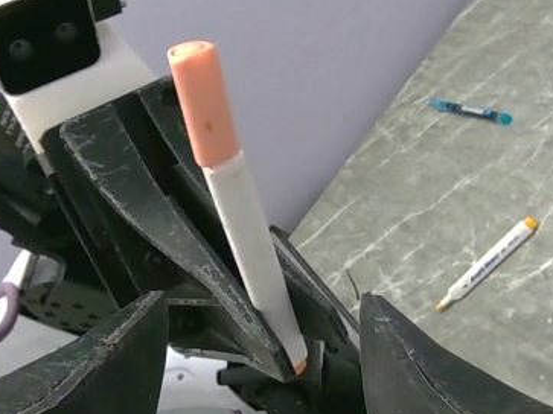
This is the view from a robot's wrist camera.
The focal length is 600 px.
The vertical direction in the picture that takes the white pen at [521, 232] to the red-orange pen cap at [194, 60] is up.
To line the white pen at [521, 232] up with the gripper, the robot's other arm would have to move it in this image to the left.
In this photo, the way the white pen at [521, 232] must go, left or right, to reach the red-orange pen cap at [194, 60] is left.
